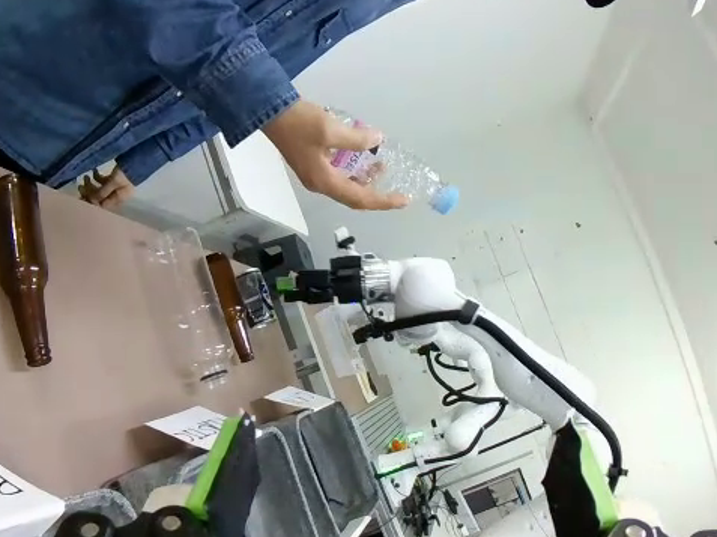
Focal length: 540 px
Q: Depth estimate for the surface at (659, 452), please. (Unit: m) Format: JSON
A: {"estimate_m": 3.02}
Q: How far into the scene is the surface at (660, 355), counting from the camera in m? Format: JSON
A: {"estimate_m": 3.14}
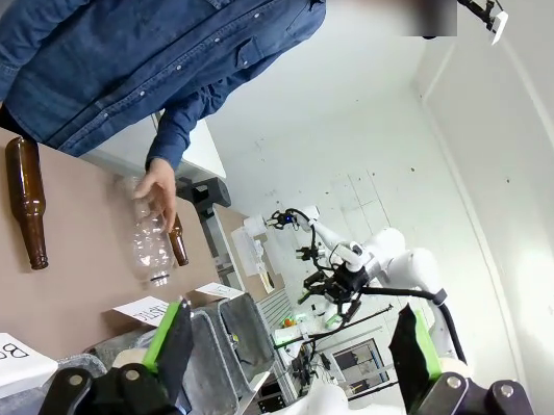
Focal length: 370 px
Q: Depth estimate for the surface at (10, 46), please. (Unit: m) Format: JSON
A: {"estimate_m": 0.41}
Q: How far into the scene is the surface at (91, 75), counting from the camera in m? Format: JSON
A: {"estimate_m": 0.54}
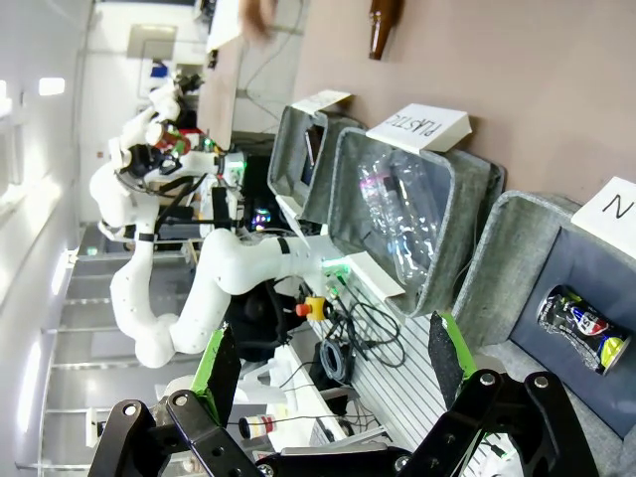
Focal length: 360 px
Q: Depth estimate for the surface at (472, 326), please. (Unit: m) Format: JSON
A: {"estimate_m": 0.36}
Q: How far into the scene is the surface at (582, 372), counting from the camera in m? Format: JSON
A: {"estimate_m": 0.27}
